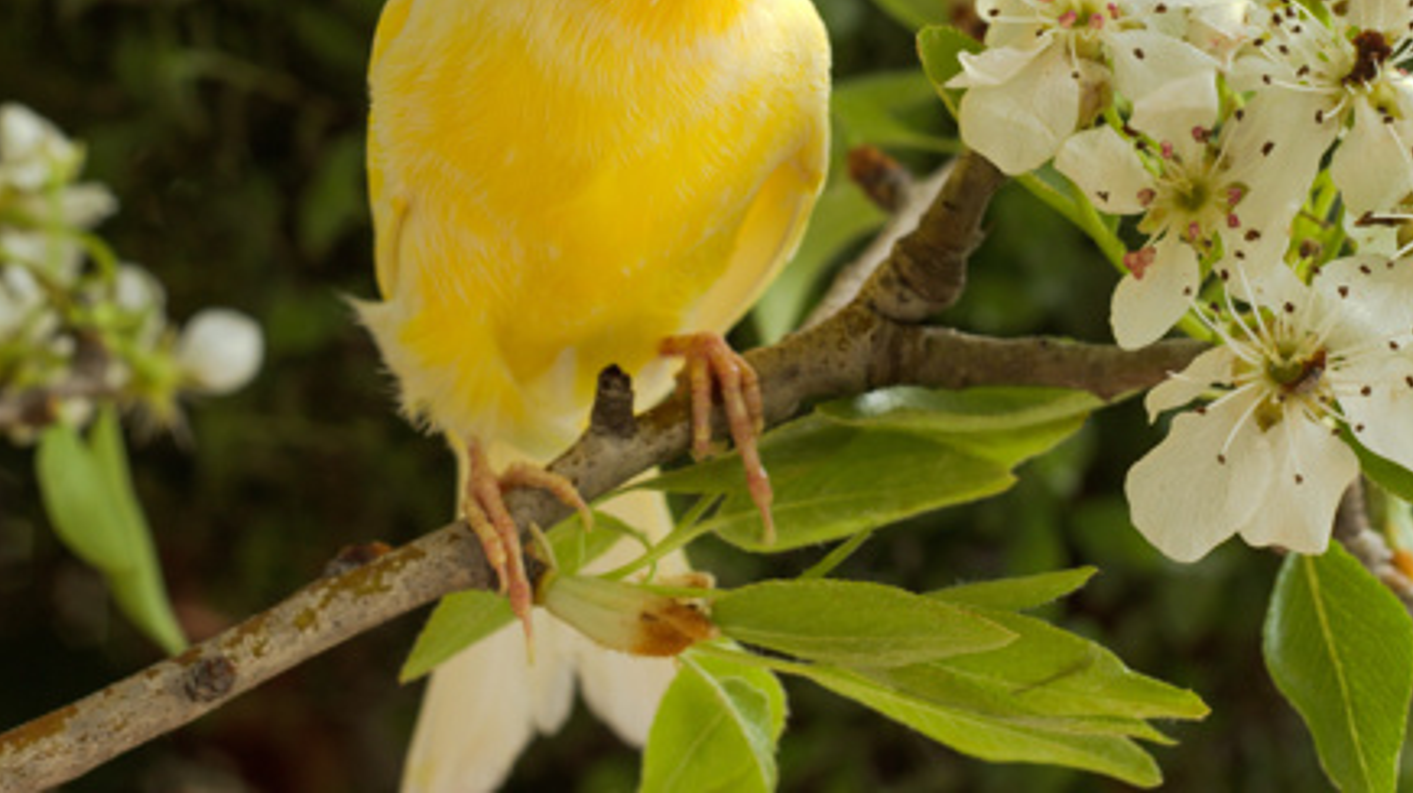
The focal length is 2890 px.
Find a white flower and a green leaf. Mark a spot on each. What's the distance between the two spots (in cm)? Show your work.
White flower: at (1284, 417), depth ≈ 33.4 cm
Green leaf: at (839, 482), depth ≈ 37.0 cm
Offset in the image plane ≈ 5.1 cm
Depth offset = 37.0 - 33.4 = 3.6 cm
Total distance = sqrt(offset in the image plane^2 + depth offset^2) = sqrt(5.1^2 + 3.6^2) = 6.2 cm
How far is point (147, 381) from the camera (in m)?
0.53
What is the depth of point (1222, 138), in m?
0.34
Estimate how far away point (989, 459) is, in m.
0.37
